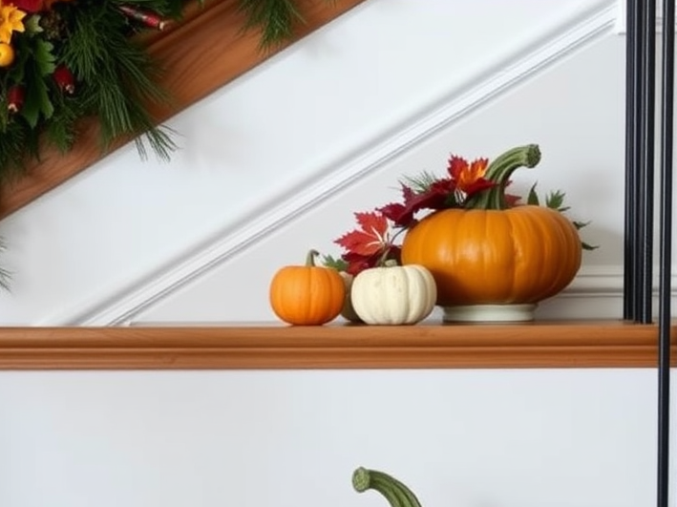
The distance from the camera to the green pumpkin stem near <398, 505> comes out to 2.3 m.
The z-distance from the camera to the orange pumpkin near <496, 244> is 2.4 m.
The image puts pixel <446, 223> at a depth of 2.5 m.
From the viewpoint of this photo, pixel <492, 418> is 2.4 m away.
